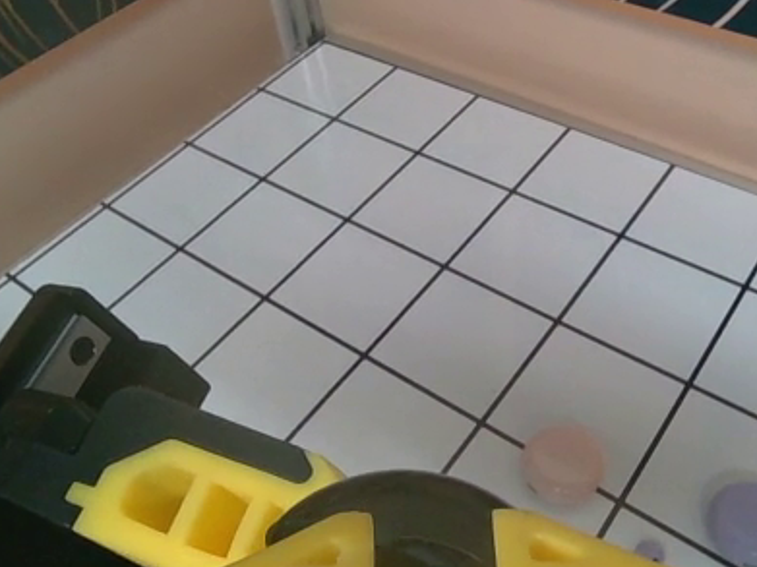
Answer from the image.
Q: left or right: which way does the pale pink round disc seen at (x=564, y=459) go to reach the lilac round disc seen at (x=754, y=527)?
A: Right.
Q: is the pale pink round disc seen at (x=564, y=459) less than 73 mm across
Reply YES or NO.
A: YES.
